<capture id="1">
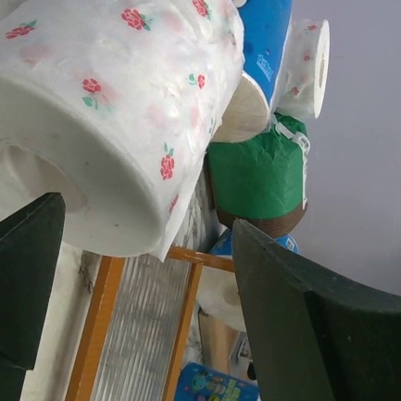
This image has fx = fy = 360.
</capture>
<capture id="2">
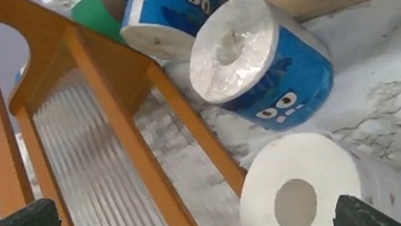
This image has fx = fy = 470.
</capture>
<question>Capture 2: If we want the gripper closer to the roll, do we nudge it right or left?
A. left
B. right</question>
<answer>B</answer>
